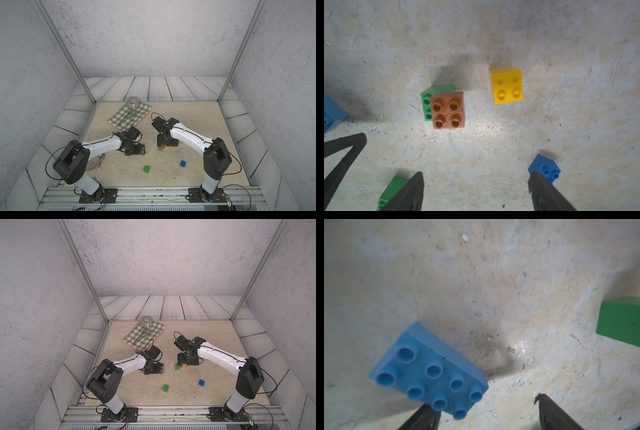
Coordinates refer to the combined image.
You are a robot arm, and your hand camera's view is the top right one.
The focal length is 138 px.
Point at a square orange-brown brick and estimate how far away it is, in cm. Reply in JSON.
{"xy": [448, 109], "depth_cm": 13.6}
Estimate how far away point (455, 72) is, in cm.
18.3
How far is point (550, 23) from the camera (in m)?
0.168
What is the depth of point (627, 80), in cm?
18.6
